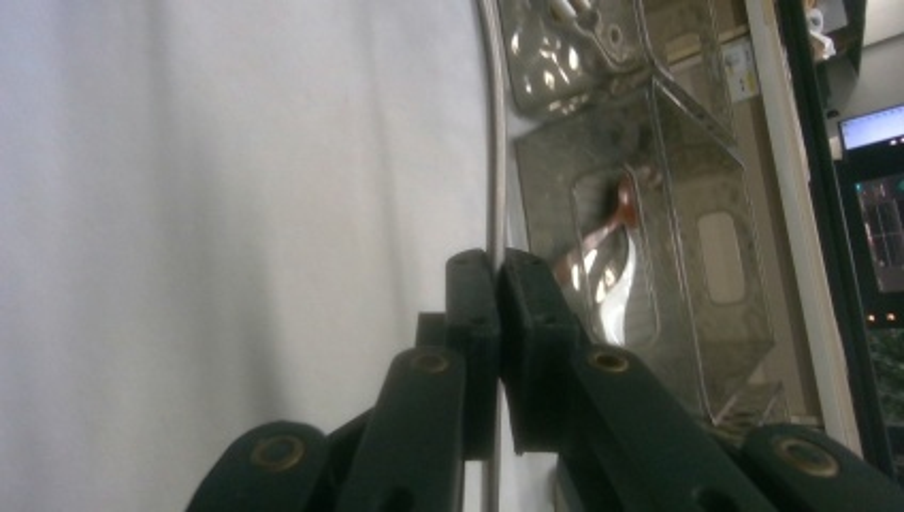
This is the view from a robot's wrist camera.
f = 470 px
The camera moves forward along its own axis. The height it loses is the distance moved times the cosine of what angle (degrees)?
50
